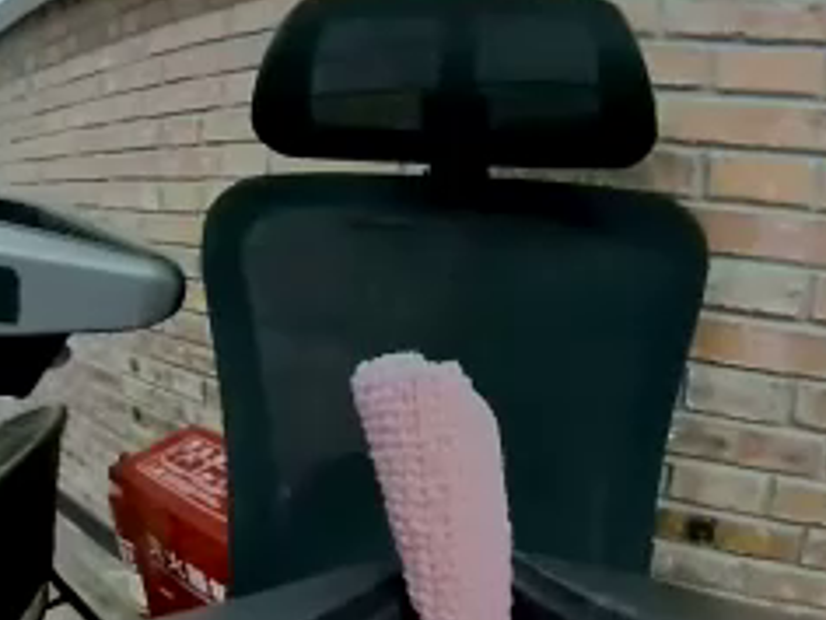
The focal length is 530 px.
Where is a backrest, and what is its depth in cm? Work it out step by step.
Pixel: (565, 292)
Edge pixels: (209, 296), (705, 264)
Size in pixels = sqrt((705 - 209)^2 + (296 - 264)^2) = 497 px
Actual size: about 52.7 cm
Depth = focal length * actual size / size in pixels = 530 * 52.7 / 497 = 56.2 cm
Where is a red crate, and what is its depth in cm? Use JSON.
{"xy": [166, 492], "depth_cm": 74.8}
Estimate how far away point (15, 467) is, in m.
0.514
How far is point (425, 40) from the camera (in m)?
0.461
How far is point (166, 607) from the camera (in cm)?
79.5
